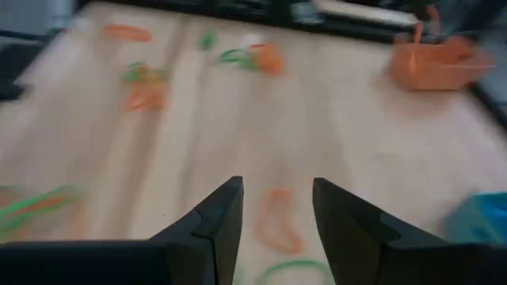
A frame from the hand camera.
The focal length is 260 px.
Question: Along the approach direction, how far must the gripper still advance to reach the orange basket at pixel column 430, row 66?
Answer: ~334 mm

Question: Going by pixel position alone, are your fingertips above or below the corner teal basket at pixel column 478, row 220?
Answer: above

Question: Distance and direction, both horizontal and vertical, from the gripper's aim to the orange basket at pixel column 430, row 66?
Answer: 272 mm to the right, 27 mm up

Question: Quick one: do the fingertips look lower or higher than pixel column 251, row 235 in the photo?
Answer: higher

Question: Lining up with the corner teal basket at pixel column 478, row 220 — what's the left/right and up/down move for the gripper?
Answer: 201 mm to the right, 98 mm down

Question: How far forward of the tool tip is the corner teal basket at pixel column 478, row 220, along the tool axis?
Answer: ~106 mm

